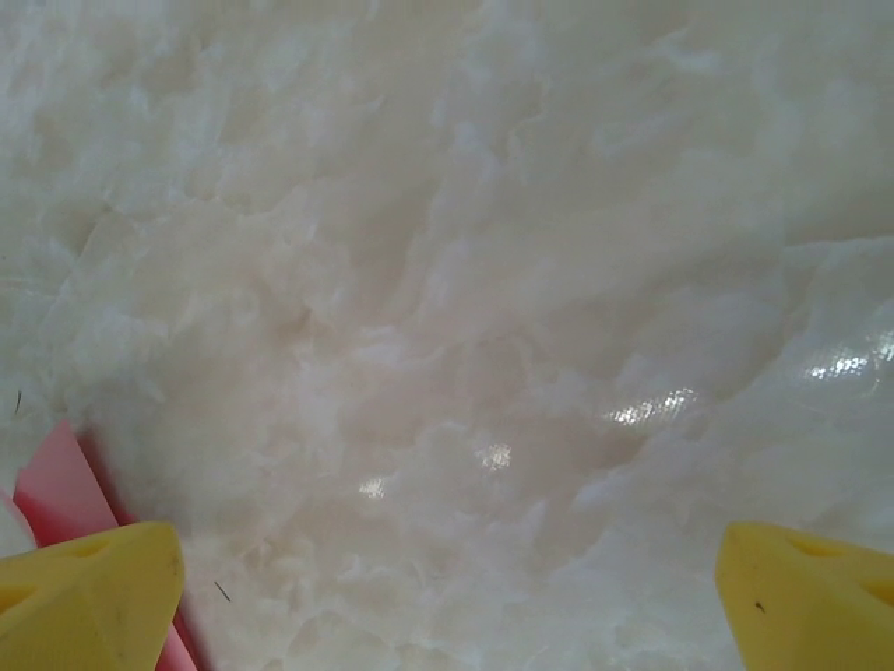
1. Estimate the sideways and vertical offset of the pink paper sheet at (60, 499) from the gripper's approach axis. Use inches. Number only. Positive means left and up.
[+7, -4]
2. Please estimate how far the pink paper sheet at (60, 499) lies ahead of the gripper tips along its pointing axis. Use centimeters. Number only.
13
